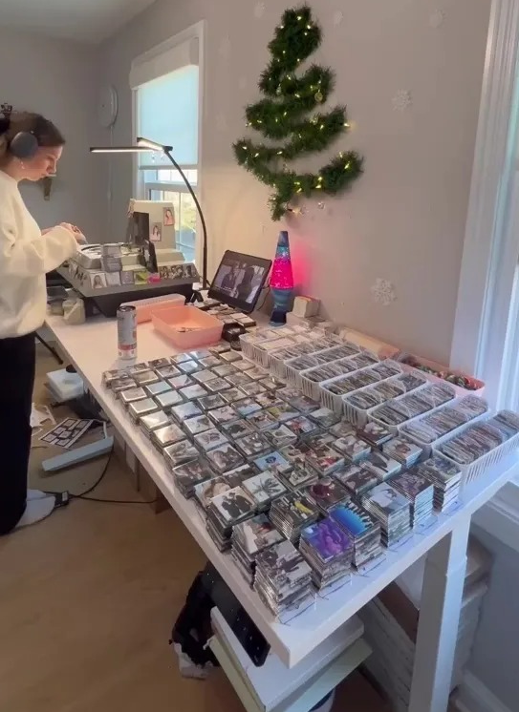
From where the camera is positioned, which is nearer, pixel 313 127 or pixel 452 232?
pixel 452 232

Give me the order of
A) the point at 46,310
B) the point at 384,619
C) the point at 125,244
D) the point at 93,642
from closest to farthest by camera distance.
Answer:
the point at 384,619
the point at 93,642
the point at 46,310
the point at 125,244

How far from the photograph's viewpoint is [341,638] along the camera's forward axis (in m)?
1.09

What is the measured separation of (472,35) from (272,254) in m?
0.98

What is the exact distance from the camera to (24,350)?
5.29ft

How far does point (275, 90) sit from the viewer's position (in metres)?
1.71

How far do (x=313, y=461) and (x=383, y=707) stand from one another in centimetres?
72

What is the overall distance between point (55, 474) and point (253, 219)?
1.41 meters

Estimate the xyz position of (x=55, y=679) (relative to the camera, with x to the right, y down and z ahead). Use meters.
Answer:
(-0.55, 0.88, 1.34)

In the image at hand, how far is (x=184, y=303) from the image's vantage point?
71.7 inches

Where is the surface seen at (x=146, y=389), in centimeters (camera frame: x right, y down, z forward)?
(-27, 8, 118)

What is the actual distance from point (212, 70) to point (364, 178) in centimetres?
109

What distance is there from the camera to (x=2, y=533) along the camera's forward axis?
1828 mm

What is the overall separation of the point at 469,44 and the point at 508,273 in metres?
0.54

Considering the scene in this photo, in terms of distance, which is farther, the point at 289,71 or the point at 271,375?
the point at 289,71

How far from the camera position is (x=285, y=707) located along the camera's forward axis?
3.24 feet

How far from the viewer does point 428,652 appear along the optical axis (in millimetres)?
1008

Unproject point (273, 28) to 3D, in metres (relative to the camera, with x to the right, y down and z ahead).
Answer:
(0.05, -1.16, 1.76)

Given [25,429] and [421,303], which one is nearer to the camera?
[421,303]

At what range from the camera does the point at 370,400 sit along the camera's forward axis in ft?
3.55

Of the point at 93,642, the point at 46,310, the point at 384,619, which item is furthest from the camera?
the point at 46,310

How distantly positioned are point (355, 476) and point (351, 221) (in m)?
0.95

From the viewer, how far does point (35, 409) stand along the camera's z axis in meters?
2.70
